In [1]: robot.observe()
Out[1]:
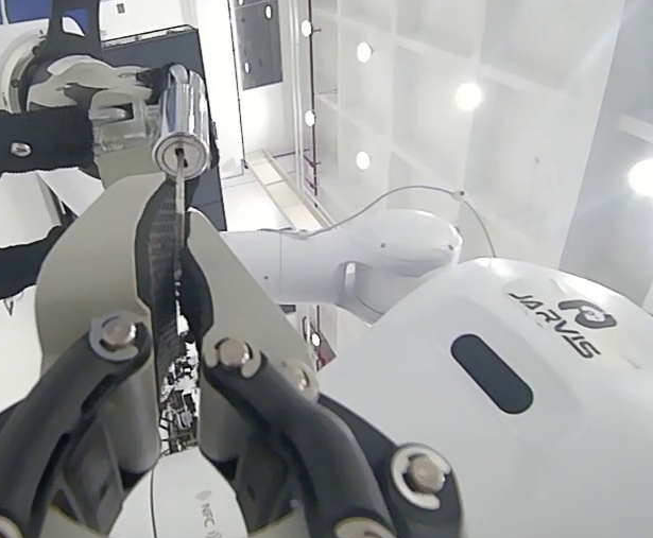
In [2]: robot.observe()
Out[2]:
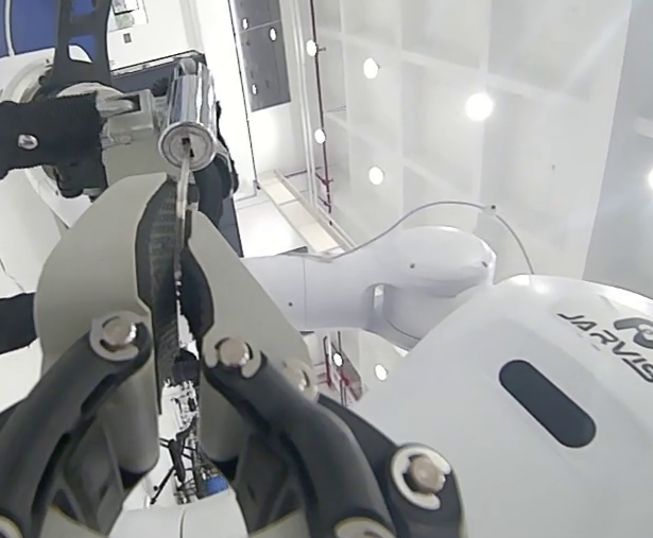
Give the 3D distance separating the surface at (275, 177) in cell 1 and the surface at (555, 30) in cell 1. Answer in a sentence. The real-world distance between the surface at (275, 177) in cell 1 and the surface at (555, 30) in cell 1 is approximately 11.9ft.
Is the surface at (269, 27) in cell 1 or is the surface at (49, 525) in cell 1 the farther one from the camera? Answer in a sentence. In terms of distance to the camera, between the surface at (269, 27) in cell 1 and the surface at (49, 525) in cell 1 the larger belongs to the surface at (269, 27) in cell 1.
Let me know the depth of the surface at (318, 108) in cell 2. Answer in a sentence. The estimated depth of the surface at (318, 108) in cell 2 from the camera is 22.4ft.
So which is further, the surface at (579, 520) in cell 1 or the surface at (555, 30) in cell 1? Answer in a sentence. From the camera's viewpoint, the farther of the surface at (579, 520) in cell 1 and the surface at (555, 30) in cell 1 is the surface at (555, 30) in cell 1.
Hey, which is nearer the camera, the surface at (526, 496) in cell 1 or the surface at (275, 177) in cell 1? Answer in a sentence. Between the surface at (526, 496) in cell 1 and the surface at (275, 177) in cell 1, the lens is nearest to the surface at (526, 496) in cell 1.
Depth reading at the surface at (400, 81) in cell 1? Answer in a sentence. As far as I can tell, the surface at (400, 81) in cell 1 is 18.0ft from the camera.
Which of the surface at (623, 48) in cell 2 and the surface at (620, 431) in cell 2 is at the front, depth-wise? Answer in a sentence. Of the surface at (623, 48) in cell 2 and the surface at (620, 431) in cell 2, nearest the camera position is the surface at (620, 431) in cell 2.
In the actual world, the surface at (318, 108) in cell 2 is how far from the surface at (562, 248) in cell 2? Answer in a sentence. The estimated distance from the surface at (562, 248) in cell 2 to the surface at (318, 108) in cell 2 is 11.4ft.
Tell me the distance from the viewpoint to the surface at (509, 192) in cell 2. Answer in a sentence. The camera is separated from the surface at (509, 192) in cell 2 by 16.2ft.
